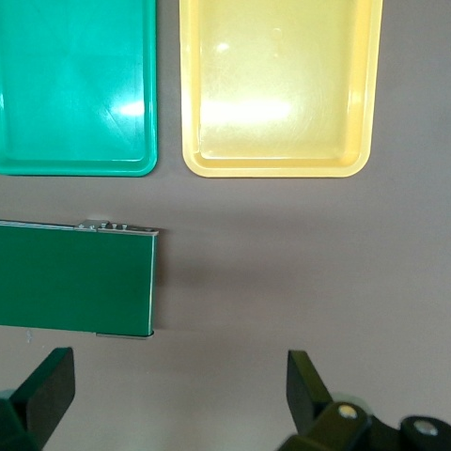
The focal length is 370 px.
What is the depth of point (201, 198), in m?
0.551
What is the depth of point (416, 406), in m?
0.615
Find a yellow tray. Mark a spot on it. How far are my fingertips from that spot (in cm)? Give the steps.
Where the fingertips would meet: pixel (184, 359), depth ≈ 16.4 cm
Yellow tray: pixel (279, 74), depth ≈ 51.4 cm
Ahead = object depth - fingertip depth = 51.4 - 16.4 = 35.0 cm
Right of the fingertips ≈ 11.2 cm
Down from the fingertips ≈ -27.6 cm
Distance = √(ahead² + right² + down²) = √(35.0² + 11.2² + (-27.6)²) = 46.0 cm
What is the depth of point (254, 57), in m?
0.510
